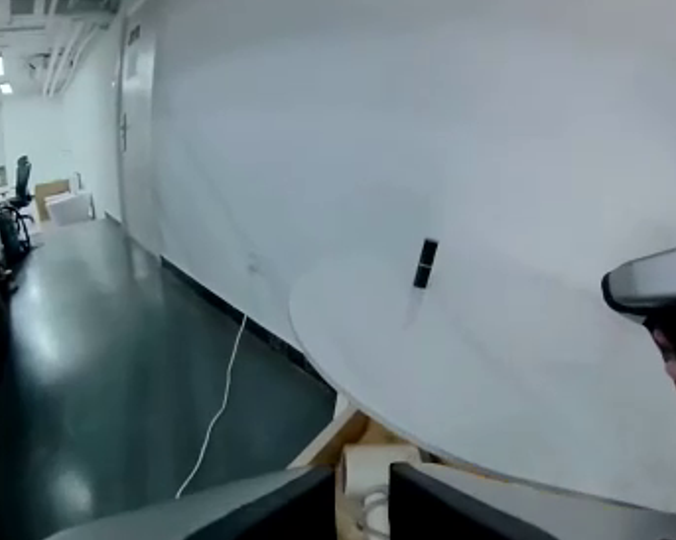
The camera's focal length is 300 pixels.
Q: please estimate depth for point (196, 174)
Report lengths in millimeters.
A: 1525 mm
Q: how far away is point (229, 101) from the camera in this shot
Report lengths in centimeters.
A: 123.5 cm
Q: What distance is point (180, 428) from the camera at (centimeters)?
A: 92.8 cm
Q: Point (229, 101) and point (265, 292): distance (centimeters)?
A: 86.9 cm
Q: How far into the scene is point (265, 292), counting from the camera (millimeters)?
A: 1336 mm
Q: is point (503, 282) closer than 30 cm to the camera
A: no
